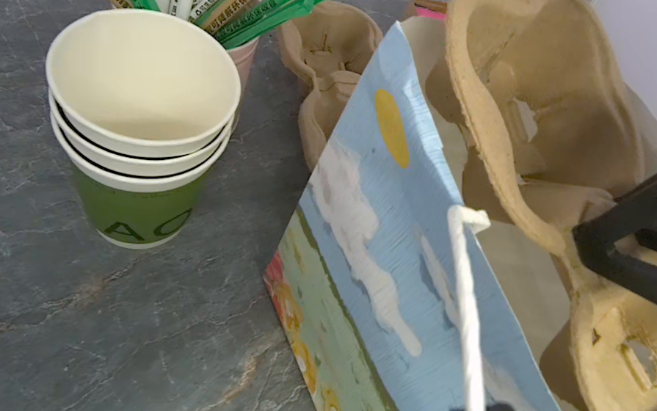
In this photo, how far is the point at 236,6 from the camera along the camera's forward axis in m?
0.39

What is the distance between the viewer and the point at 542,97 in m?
0.22

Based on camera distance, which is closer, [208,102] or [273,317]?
[208,102]

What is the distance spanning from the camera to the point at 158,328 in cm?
38.7

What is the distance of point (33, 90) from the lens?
0.44m

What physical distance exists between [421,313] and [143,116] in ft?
0.80

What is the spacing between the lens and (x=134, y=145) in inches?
11.13

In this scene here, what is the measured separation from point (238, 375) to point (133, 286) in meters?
0.09

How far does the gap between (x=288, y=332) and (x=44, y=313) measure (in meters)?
0.15

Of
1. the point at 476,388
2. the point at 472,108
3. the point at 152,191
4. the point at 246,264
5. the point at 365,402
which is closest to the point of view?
the point at 476,388

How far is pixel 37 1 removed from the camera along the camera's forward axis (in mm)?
482

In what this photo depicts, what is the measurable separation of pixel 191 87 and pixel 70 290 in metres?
0.15

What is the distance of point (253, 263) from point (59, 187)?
13.8cm

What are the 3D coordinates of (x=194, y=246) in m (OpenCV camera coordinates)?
(-0.092, 0.026, 0.418)

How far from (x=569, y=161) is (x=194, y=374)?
0.28 m

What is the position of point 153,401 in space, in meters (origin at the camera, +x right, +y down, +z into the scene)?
(-0.101, 0.113, 0.366)

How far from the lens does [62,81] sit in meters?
0.30

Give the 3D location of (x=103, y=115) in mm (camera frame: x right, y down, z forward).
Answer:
(-130, -54, 351)

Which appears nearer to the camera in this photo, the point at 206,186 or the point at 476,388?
the point at 476,388

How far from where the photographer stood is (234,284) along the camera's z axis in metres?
0.41

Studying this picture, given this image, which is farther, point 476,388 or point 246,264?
point 246,264

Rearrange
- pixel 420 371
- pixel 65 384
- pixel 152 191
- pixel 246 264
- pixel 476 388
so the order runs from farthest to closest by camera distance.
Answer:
pixel 246 264 → pixel 65 384 → pixel 152 191 → pixel 420 371 → pixel 476 388

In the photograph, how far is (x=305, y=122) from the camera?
16.94 inches
